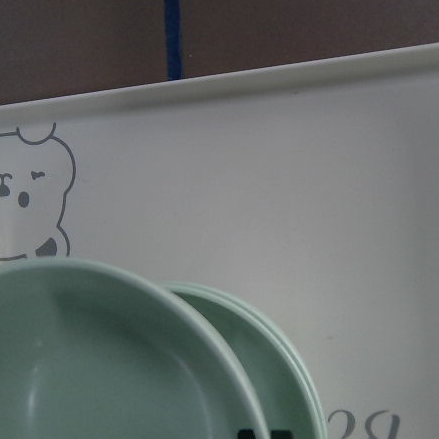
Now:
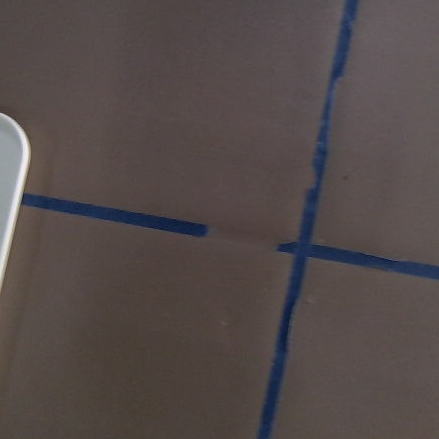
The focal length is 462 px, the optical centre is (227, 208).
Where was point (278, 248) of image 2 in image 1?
out of view
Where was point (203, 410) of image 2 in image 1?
out of view
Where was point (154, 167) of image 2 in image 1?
out of view
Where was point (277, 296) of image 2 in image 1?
out of view
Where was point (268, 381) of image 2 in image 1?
out of view
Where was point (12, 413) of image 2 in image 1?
out of view
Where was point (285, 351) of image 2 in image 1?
out of view
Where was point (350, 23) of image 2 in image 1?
out of view
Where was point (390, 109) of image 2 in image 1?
out of view
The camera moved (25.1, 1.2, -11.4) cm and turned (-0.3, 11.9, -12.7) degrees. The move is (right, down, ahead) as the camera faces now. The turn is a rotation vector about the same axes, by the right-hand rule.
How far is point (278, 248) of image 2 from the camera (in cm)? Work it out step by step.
Same point in image 1: out of view, so can't triangulate
Depth by eye ≈ 34.6 cm
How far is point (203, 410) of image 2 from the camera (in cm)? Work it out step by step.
Same point in image 1: out of view, so can't triangulate
Depth by eye ≈ 34.0 cm
